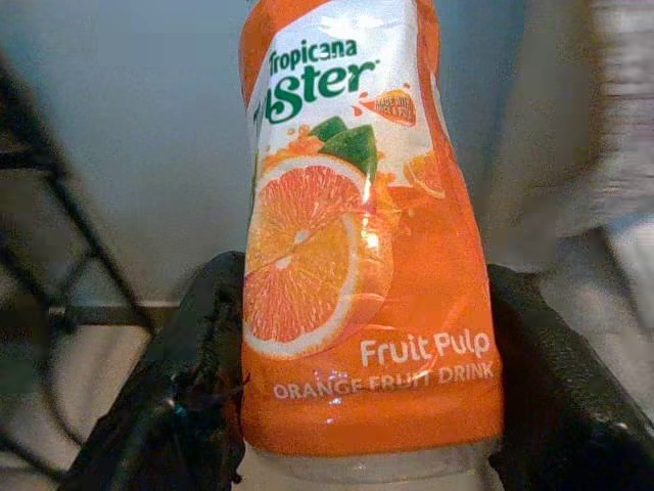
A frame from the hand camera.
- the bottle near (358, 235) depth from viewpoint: 2.7 inches
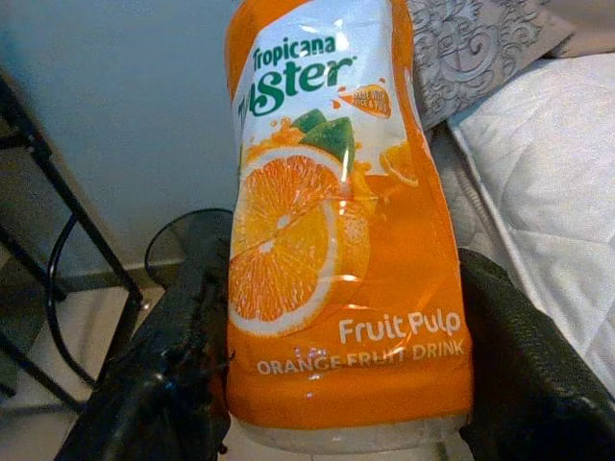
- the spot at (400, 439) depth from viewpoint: 2.5 inches
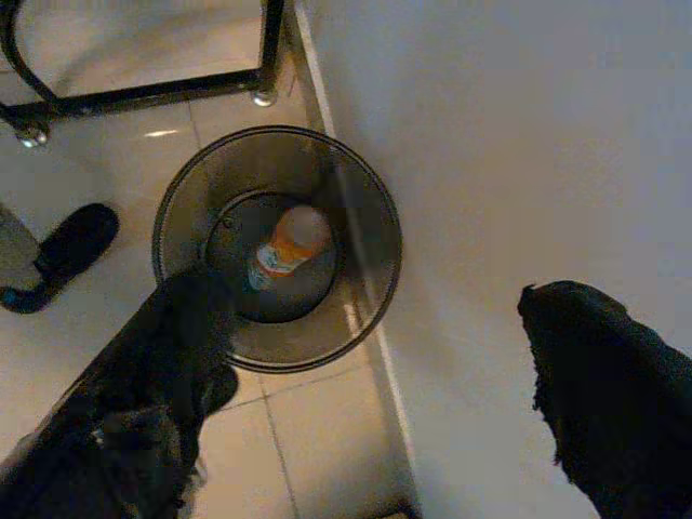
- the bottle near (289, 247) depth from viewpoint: 20.1 inches
